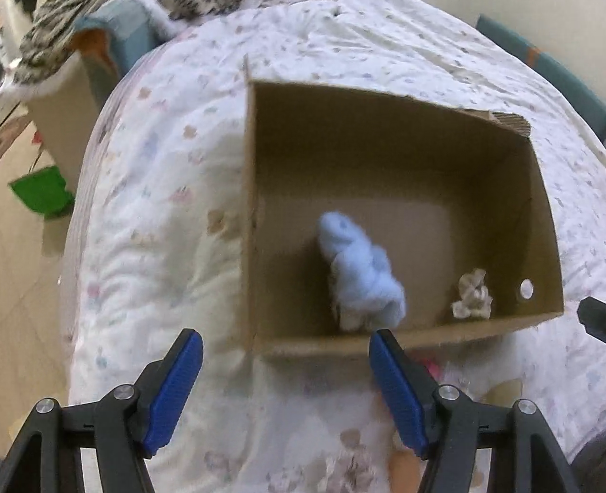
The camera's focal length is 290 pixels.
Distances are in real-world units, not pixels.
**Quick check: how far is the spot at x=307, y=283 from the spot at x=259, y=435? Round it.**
around 0.13 meters

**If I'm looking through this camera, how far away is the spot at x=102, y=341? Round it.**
around 0.20 meters

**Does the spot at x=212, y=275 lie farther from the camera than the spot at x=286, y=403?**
yes

